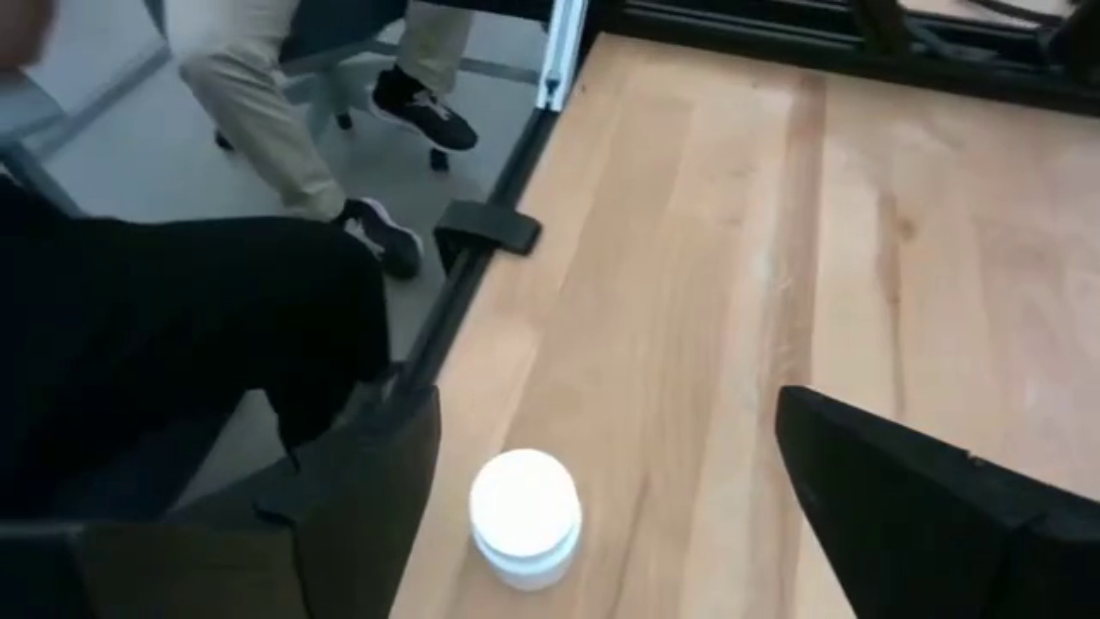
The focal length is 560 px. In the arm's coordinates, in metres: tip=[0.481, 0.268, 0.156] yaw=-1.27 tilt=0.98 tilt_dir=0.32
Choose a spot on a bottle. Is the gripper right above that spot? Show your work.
Bottle: at (523, 513)
Spot straight below the gripper: (587, 566)
Error right in the picture ≈ -0.022 m
Error up in the picture ≈ 0.003 m
Picture right, in the arm's axes = (cos(yaw), sin(yaw)) = (cos(-1.27), sin(-1.27)) = (0.296, -0.955)
Picture up, in the arm's axes = (-sin(yaw), cos(yaw)) = (0.955, 0.296)
Move = error right · picture right + error up · picture up = -0.022 · (0.296, -0.955) + 0.003 · (0.955, 0.296) = (-0.004, 0.022) m
Target = tip + move = (0.481, 0.268) + (-0.004, 0.022) = (0.477, 0.290) m
Distance to move = √((-0.004)² + 0.022²) = 0.022 m
Lined up (within 0.02 m)? 0.022 ≥ 0.02, so no
